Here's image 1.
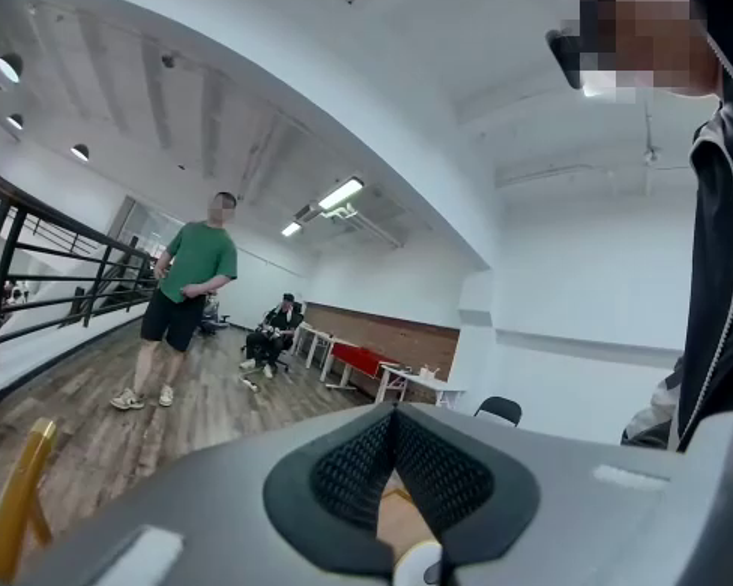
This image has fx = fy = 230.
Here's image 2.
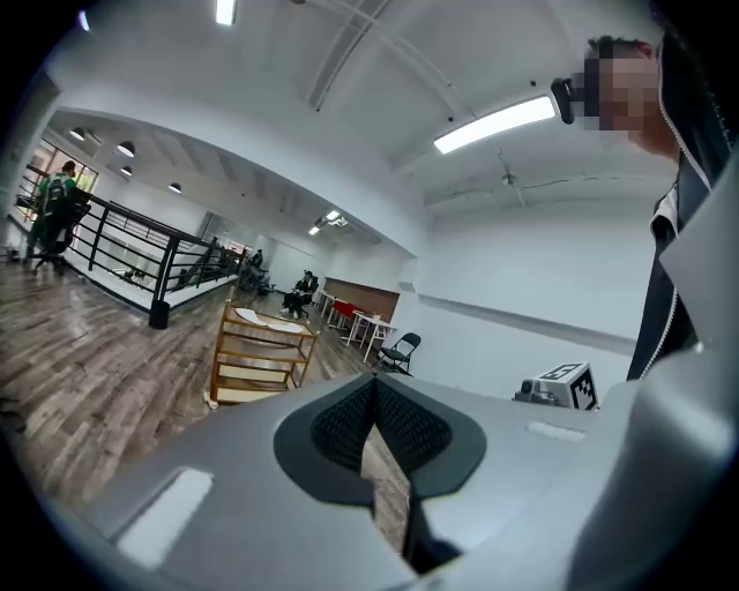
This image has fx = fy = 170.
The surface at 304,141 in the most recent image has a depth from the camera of 1.9 m.
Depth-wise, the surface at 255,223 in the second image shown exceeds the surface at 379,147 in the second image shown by 3.5 m.
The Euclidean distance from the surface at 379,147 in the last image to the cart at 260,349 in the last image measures 3.2 m.
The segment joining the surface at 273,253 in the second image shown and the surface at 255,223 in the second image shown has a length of 1.5 m.
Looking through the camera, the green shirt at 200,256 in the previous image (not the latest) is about 1.4 m away.
